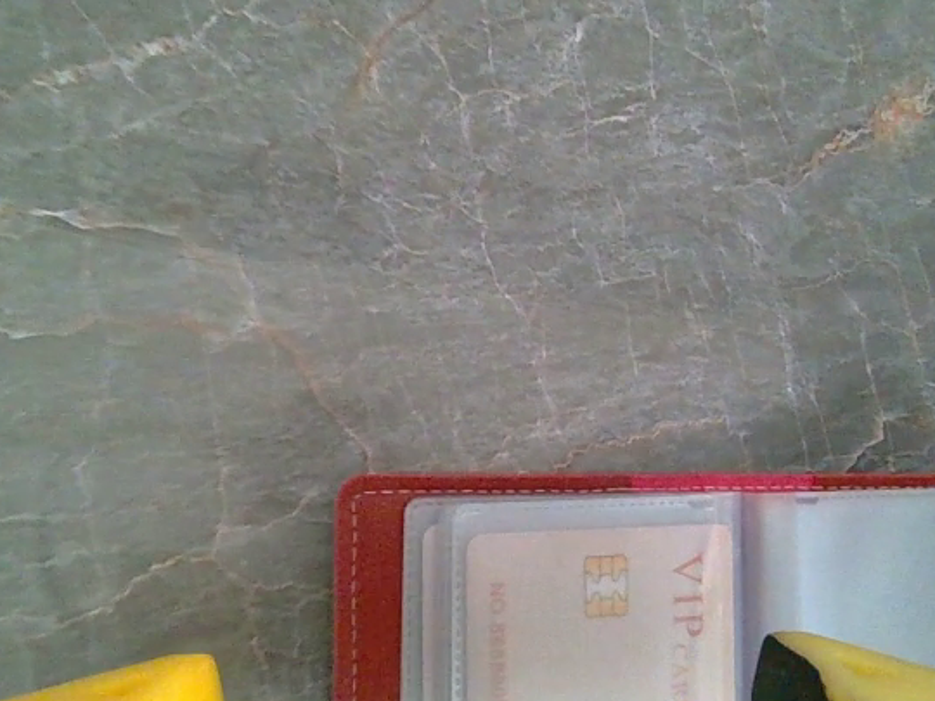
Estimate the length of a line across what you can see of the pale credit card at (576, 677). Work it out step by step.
True size ≈ 5.4 cm
Endpoints: (466, 677), (733, 677)
Apparent size = 733 - 466 = 267 px
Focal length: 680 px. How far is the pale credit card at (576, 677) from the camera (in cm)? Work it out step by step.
Depth = focal length · true size / apparent size = 680 · 5.4 / 267 = 13.8 cm
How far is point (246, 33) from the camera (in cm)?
12.8
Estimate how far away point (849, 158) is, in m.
0.158
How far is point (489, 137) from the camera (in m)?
0.138
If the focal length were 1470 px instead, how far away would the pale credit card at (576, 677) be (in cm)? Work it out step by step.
Depth = focal length · true size / apparent size = 1470 · 5.4 / 267 = 29.7 cm
